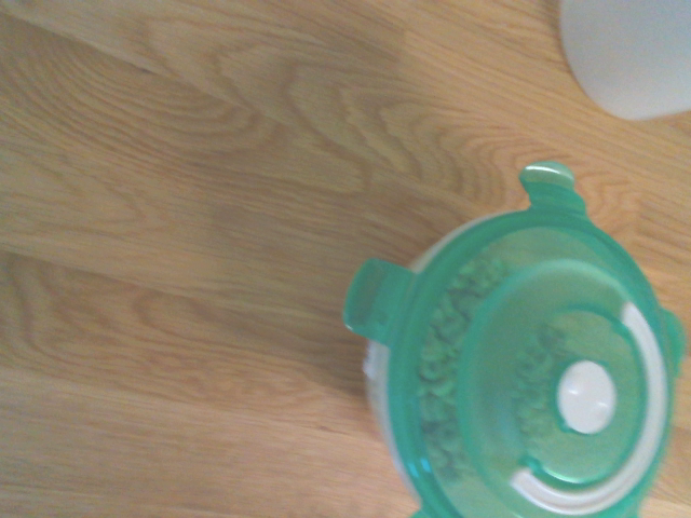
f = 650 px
Q: what is distance of the surface at <29, 188> to the camera
Report lengths in metres. A rough figure will do.
A: 0.29
Q: From where the camera stands, is the surface at <344, 103> or the surface at <30, 111> closer?
A: surface at <30, 111>
Q: the depth at the surface at <99, 111> (metres)? A rough figure will do.
A: 0.30
Q: What's the depth to the lid at <541, 398> (metres)? A rough figure will do.
A: 0.27
